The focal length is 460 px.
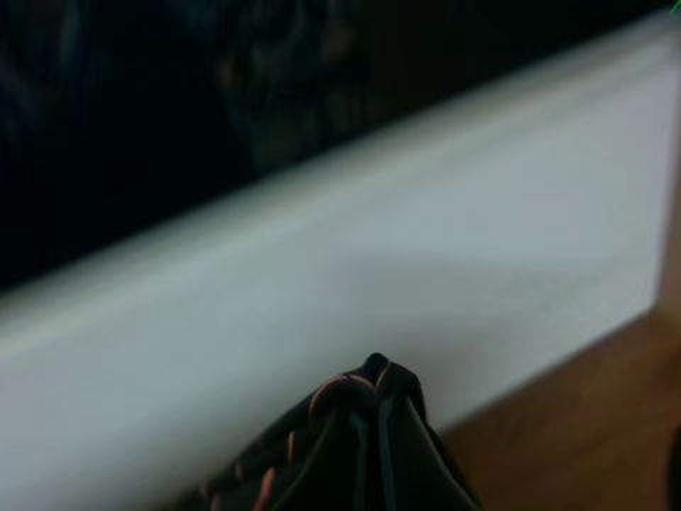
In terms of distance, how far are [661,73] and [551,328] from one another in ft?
0.98

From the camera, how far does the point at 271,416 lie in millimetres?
458

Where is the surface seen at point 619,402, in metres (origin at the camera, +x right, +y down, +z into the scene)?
(0.336, 0.177, 0.532)

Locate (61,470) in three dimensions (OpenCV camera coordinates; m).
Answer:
(-0.236, 0.183, 0.404)

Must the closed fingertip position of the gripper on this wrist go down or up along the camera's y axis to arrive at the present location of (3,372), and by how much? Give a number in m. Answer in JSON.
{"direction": "down", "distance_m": 0.050}

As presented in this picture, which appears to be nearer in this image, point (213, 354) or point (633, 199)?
point (213, 354)

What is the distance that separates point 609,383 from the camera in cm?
55.3

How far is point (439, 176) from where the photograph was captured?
386mm

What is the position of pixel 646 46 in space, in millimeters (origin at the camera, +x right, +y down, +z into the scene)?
(281, -193, 402)

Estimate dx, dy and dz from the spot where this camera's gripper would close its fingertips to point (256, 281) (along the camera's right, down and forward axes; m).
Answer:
(-0.073, -0.013, 0.282)

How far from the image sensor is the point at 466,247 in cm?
43.5

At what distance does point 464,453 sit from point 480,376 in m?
0.09

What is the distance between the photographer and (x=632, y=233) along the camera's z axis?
0.51 metres

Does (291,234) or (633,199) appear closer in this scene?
(291,234)

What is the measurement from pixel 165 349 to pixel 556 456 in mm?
437

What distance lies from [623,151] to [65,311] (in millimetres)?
515

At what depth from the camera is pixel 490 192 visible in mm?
411

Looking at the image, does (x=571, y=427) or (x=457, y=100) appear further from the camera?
(x=571, y=427)

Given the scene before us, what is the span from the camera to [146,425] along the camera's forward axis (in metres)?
0.41

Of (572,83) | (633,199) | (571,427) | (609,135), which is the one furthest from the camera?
(571,427)

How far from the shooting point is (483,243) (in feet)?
1.44

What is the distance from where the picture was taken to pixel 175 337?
0.38m

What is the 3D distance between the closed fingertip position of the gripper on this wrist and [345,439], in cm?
2.6

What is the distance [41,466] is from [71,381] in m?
0.09

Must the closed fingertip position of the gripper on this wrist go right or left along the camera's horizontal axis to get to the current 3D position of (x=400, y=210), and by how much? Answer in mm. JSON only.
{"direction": "right", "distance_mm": 46}

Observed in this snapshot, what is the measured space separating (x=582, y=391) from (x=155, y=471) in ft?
1.61

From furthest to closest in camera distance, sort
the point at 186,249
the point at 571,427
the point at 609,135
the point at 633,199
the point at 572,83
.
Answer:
1. the point at 571,427
2. the point at 633,199
3. the point at 609,135
4. the point at 572,83
5. the point at 186,249
